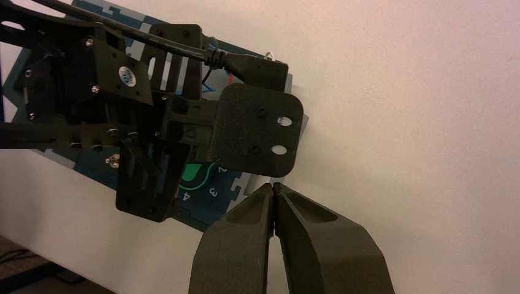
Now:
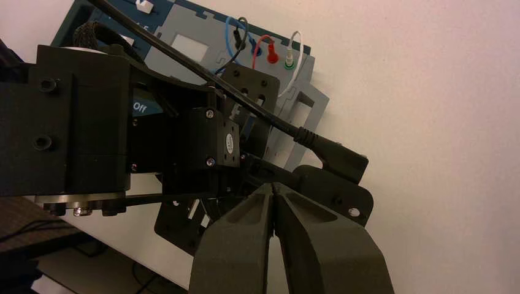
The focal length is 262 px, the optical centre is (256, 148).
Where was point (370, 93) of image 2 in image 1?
[352, 106]
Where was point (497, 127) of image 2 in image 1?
[481, 136]
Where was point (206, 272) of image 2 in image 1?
on the gripper
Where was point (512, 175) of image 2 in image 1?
[498, 184]
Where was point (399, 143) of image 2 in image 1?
[384, 156]
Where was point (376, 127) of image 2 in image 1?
[360, 141]
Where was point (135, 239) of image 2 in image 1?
[115, 270]
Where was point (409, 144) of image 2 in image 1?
[395, 156]
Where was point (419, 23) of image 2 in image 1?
[398, 32]
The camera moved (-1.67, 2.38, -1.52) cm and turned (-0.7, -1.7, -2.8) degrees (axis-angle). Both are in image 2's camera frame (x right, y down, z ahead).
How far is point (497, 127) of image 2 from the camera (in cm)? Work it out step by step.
Match in image 1: (481, 136)
Lens distortion: small
With the camera's turn undone = (481, 136) rotated by (0.7, 1.7, 2.8) degrees = (495, 144)
Parallax in y = 144 - 127 = 17 px
Pixels from centre = 144 - 148 = -4 px
Depth = (focal length * move down - pixels from centre * move ahead) / parallax = (262 * 2.38 - (-4) * (-1.52)) / 17 = (623.56 - 6.08) / 17 = 617.48 / 17 = 36.3 cm
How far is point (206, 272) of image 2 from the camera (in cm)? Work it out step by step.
Match in image 1: it moves with the camera, so can't triangulate
Depth by eye ~ 6.9 cm
